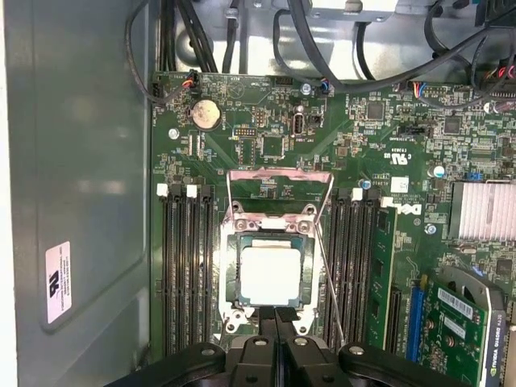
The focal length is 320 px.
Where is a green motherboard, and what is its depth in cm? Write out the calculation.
Position in the image: (376, 160)
Opposite edges: (151, 214), (462, 229)
Apparent size = √((462 - 151)² + (229 - 214)²) = 311 px
Physical size ≈ 23.3 cm
Distance = focal length · physical size / apparent size = 320 · 23.3 / 311 = 24.0 cm
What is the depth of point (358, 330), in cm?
25.2
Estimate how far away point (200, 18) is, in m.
0.245
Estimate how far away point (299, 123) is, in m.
0.225
